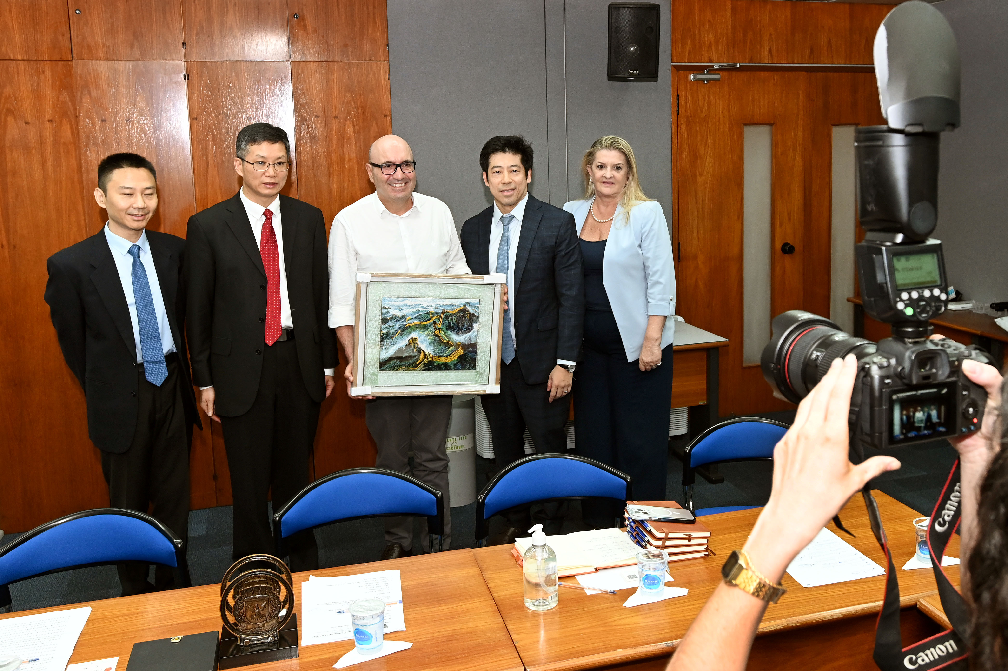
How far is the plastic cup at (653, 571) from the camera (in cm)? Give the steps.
Edge pixels: (651, 547), (651, 594)
Real size ≈ 12.3 cm
Size in pixels = 594 - 547 = 47 px
Focal length ≈ 760 px
Depth = focal length * real size / size in pixels = 760 * 12.3 / 47 = 198.9 cm
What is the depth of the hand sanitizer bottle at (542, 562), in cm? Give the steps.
Edge pixels: (538, 524), (541, 610)
Real size ≈ 22.4 cm
Size in pixels = sqrt((541 - 538)^2 + (610 - 524)^2) = 86 px
Depth = focal length * real size / size in pixels = 760 * 22.4 / 86 = 198.0 cm
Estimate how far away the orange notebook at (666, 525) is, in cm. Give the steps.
Edge pixels: (628, 502), (709, 535)
Real size ≈ 25.5 cm
Size in pixels = sqrt((709 - 628)^2 + (535 - 502)^2) = 87 px
Depth = focal length * real size / size in pixels = 760 * 25.5 / 87 = 222.8 cm
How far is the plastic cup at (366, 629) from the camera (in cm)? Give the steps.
Edge pixels: (367, 598), (367, 654)
Real size ≈ 13.0 cm
Size in pixels = 654 - 598 = 56 px
Depth = focal length * real size / size in pixels = 760 * 13.0 / 56 = 176.4 cm
